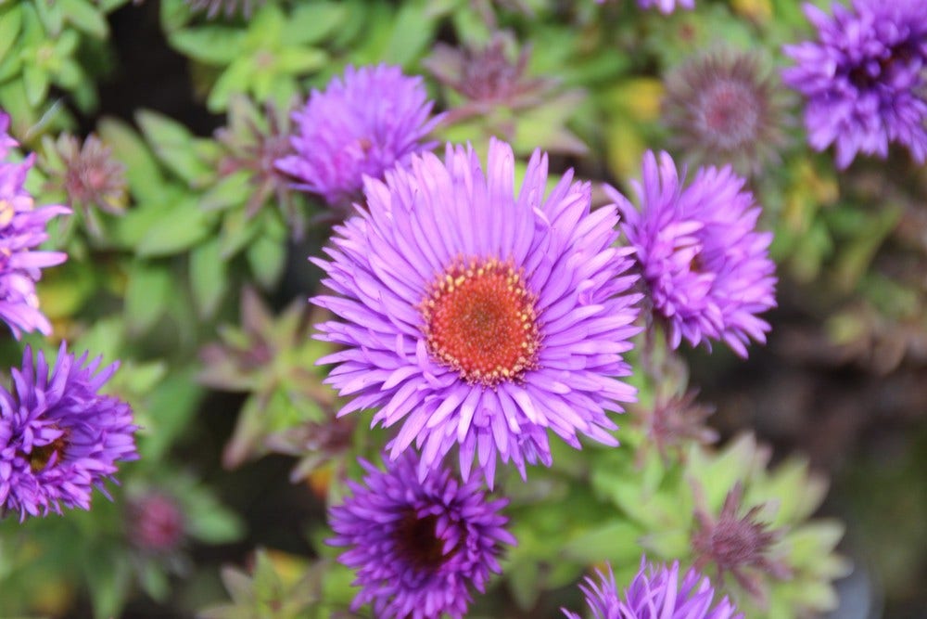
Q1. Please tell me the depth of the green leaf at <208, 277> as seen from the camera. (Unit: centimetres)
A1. 18.9

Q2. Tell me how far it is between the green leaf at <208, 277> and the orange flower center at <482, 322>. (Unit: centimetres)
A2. 4.3

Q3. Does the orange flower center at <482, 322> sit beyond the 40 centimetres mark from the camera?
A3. No.

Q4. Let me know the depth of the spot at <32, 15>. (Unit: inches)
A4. 7.0

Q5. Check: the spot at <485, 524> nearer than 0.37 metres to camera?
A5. Yes.

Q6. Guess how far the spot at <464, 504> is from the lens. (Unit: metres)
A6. 0.154

